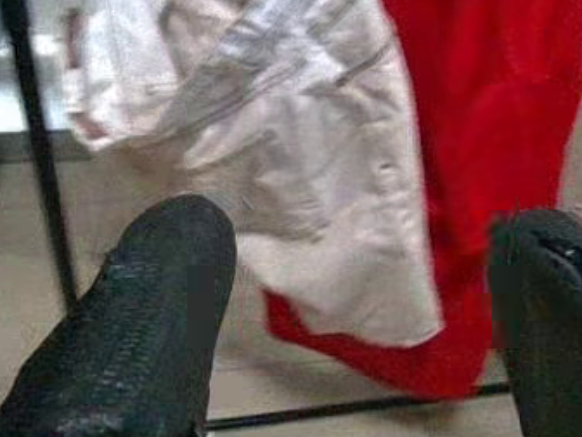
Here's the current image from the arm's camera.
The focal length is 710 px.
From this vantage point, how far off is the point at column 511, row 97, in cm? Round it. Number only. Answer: 64
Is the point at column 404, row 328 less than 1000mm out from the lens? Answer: yes
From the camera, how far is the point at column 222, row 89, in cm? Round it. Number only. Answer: 59
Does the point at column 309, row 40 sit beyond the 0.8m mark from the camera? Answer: no
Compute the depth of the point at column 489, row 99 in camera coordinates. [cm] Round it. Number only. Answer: 65
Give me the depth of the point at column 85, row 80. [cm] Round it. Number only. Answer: 67
